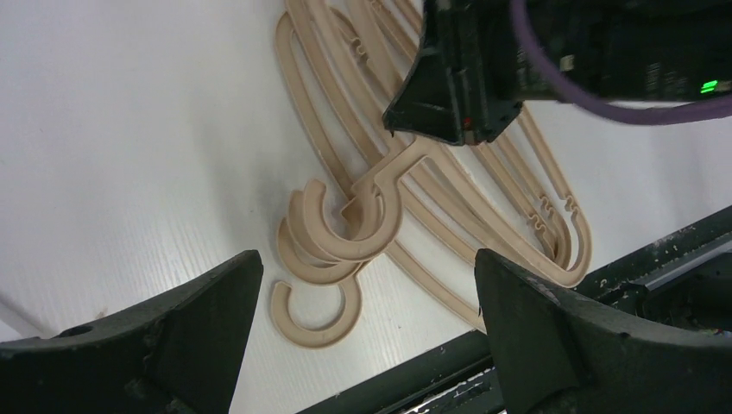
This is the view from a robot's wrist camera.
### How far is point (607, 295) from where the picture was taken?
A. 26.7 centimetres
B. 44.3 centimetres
B. 44.3 centimetres

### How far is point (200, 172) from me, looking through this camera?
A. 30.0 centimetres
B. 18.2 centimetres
A. 30.0 centimetres

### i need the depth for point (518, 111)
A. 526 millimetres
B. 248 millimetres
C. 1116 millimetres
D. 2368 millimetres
B. 248 millimetres

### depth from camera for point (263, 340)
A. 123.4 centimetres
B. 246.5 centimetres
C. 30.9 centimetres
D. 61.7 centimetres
C. 30.9 centimetres

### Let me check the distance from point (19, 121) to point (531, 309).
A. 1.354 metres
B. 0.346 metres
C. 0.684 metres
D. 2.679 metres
B. 0.346 metres

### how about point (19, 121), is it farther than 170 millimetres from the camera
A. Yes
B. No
A. Yes

